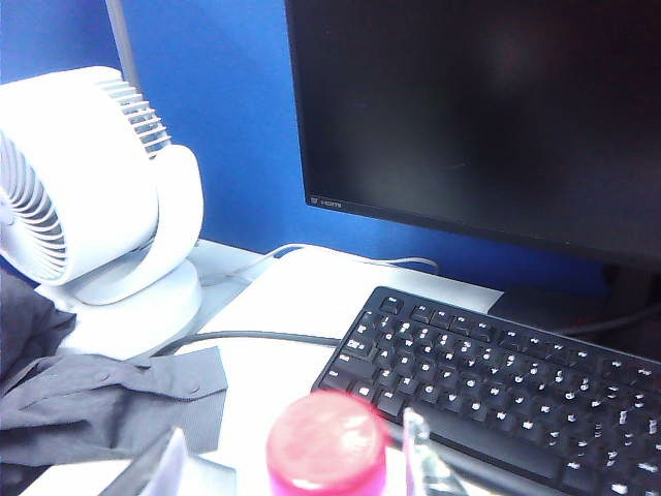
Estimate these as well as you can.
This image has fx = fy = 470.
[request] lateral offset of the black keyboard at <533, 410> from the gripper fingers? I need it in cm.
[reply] 15.7 right
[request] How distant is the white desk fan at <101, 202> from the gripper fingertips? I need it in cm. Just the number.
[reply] 40.4
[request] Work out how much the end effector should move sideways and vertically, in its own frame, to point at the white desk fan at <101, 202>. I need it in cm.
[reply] 21.4 left and 11.0 down
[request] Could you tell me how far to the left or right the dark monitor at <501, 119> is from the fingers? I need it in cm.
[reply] 11.9 right
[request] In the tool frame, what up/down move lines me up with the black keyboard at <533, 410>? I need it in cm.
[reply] 21.7 down
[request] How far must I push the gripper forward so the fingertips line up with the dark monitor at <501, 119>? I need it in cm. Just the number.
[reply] 26.7
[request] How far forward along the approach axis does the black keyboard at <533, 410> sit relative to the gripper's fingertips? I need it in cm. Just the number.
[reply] 18.6
